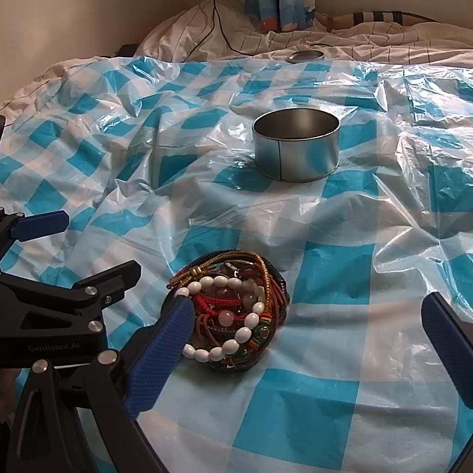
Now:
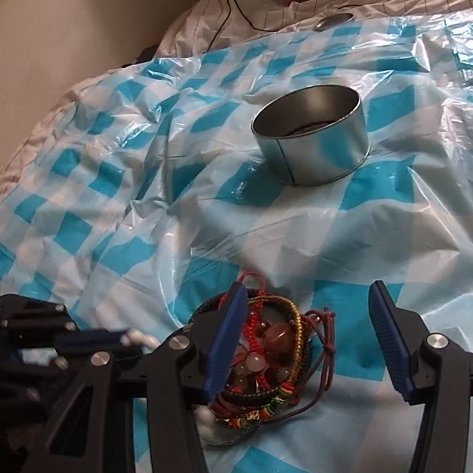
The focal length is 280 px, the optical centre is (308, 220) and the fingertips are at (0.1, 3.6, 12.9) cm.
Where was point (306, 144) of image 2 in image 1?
[297, 149]
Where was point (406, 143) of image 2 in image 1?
[369, 159]
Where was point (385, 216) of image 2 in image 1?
[360, 201]
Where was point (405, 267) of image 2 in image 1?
[373, 235]
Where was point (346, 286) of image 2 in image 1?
[330, 247]
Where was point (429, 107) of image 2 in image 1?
[388, 136]
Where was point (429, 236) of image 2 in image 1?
[390, 217]
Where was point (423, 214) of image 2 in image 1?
[386, 202]
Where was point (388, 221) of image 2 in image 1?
[361, 205]
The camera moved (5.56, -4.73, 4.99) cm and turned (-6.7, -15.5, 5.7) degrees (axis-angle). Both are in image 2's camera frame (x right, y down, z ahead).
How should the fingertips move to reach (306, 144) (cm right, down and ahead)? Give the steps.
In image 1: (297, 149)
Lens distortion: small
With the camera's turn undone = (297, 149) rotated by (6.7, 15.5, -5.7) degrees = (366, 108)
Disparity in x = 366 − 306 = 60 px
Pixels from centre = 366 − 308 = 58 px
Depth = (focal length × move right − pixels from centre × move ahead) / disparity = (280 × 5.56 − 58 × 4.99) / 60 = (1556.8 − 289.42) / 60 = 1267.38 / 60 = 21.1 cm
Right of the camera = (x − centre x) × depth / focal length = (306 − 308) × 21.1 / 280 = -0.2 cm
Down from the camera = (y − centre y) × depth / focal length = (144 − 220) × 21.1 / 280 = -5.7 cm
From the fingertips = (right, down, depth) − fingertips = (-0.2, -5.7, 21.1) − (0.1, 3.6, 12.9) = (-0.3, -9.3, 8.2) cm
Between the fingers? no
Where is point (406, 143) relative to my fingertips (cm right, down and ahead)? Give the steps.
In image 1: (369, 159)
Lens distortion: too large to triangulate
Depth ≈ 21.3 cm
Right of the camera ≈ 8.0 cm
Down from the camera ≈ -6.3 cm
From the fingertips = (right, down, depth) − fingertips = (8.0, -6.3, 21.3) − (0.1, 3.6, 12.9) = (7.9, -9.9, 8.4) cm
Between the fingers? no
